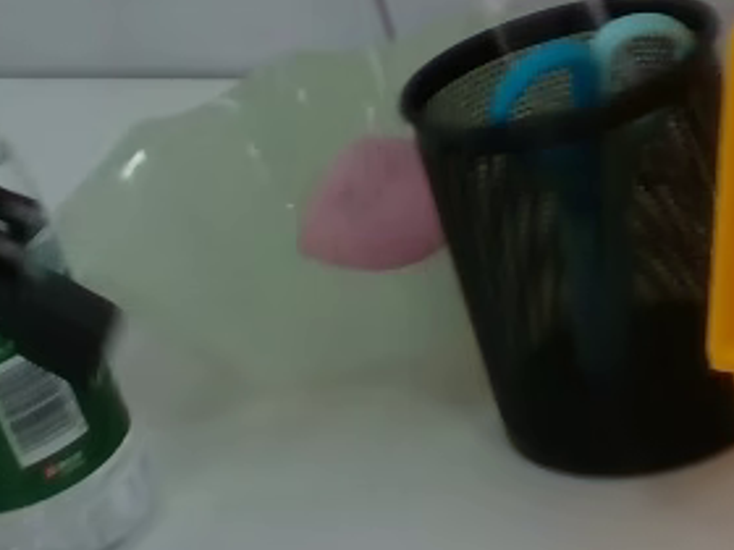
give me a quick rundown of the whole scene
A black mesh container with blue and pale teal handles sticking out stands on a pale surface, with an orange-yellow object cut off at the right edge. Behind it is a translucent pale green sheet or bag with a pink patch. On the left, partly out of frame, is a clear bottle-like item with a green barcode label, with something dark and blurry in front of it.
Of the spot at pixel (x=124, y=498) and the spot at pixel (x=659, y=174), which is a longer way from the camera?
the spot at pixel (x=124, y=498)
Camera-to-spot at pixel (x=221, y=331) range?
approx. 0.51 m
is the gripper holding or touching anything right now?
No, nothing looks to be held or touched by the gripper in this view.
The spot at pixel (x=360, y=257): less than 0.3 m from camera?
no
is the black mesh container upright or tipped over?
upright
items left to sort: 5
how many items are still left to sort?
5 items
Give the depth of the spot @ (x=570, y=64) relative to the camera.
approx. 0.38 m
